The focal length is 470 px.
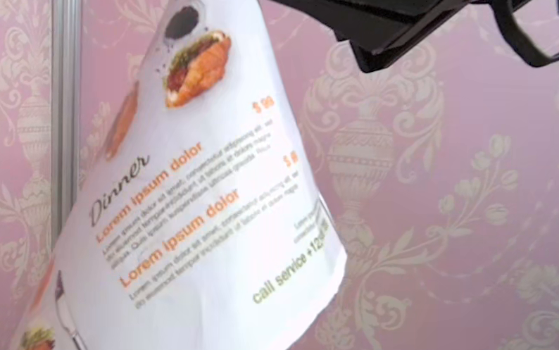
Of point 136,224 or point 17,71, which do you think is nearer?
point 136,224

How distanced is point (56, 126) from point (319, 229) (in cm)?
73.1

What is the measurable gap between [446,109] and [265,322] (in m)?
0.563

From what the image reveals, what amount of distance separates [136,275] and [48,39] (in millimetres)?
731

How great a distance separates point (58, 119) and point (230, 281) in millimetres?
736

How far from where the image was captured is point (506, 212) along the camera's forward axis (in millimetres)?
630

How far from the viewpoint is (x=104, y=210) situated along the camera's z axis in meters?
0.136

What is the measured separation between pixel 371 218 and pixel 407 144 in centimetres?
9.9

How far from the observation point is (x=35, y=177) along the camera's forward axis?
0.727 meters

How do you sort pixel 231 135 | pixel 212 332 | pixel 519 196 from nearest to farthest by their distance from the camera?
pixel 212 332, pixel 231 135, pixel 519 196

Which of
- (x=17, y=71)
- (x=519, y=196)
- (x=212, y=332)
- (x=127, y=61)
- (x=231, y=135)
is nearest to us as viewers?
(x=212, y=332)

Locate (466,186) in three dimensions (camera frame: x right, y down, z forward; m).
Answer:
(0.220, 0.019, 0.638)

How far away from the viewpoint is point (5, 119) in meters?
0.657

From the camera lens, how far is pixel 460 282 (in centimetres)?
64.9

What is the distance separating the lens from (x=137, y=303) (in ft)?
0.387

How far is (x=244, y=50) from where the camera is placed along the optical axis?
0.505 ft

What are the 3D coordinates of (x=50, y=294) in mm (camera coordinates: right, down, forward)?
(-70, 34, 131)

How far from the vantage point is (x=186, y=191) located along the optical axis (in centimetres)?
13.1

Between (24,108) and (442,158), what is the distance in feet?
1.954

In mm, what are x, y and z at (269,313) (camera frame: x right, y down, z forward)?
(-3, 33, 120)

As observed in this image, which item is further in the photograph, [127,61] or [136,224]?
[127,61]

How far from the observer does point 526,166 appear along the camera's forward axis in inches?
24.40

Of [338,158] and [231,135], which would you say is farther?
[338,158]
